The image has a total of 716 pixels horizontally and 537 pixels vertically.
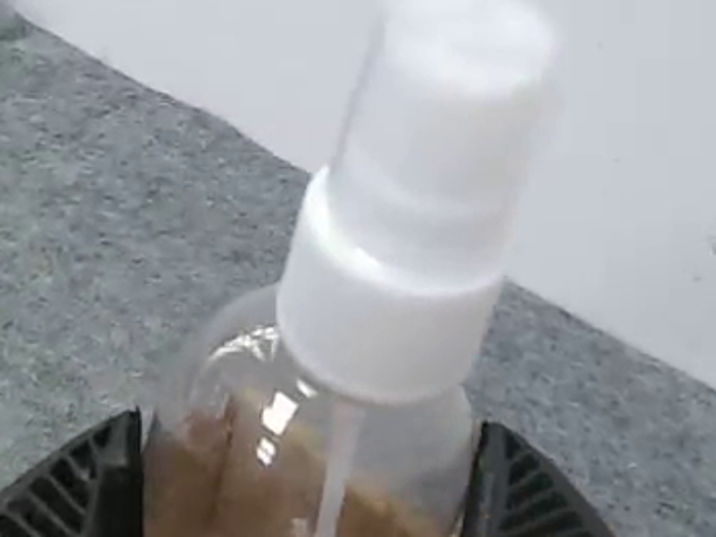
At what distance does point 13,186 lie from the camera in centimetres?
27.0

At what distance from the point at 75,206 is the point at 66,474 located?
0.17m

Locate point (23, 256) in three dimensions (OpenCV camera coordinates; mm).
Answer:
(-93, -3, 250)

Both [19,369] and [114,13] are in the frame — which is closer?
[19,369]

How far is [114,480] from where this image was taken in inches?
4.45

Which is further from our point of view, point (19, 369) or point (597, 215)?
point (597, 215)

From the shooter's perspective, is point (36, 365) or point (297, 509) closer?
point (297, 509)

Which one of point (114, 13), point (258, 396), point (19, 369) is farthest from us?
point (114, 13)

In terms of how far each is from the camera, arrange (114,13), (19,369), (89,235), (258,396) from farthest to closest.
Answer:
(114,13) > (89,235) > (19,369) > (258,396)

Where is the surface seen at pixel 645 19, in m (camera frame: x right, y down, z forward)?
(0.072, -0.063, 0.242)

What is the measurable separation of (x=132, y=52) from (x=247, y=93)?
4.9 centimetres

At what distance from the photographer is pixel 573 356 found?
27.5cm

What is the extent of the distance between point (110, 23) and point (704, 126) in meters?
0.20

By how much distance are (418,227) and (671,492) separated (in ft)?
0.58

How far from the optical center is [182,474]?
0.12 meters

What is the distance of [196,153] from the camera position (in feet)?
1.00

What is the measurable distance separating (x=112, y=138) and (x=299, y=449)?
21.1cm

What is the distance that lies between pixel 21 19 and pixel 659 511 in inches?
10.76

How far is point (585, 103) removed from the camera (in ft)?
0.85

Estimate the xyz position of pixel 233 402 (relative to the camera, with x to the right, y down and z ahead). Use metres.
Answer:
(-0.015, 0.017, 0.114)

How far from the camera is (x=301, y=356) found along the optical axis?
11.0 cm

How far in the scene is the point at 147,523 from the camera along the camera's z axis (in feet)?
0.40

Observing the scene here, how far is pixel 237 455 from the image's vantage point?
0.379ft
